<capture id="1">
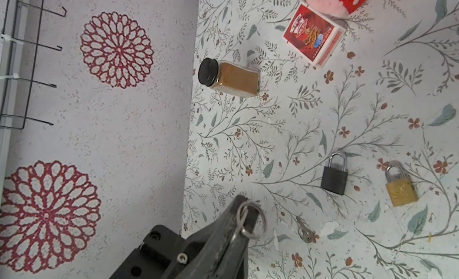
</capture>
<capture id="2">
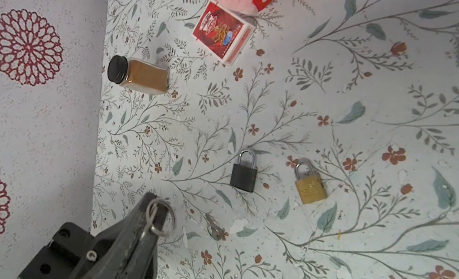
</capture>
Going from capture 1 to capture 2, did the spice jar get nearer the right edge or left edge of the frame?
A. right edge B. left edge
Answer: B.
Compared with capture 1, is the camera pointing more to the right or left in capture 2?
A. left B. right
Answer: B.
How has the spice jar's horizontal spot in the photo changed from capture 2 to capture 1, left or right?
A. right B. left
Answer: A.
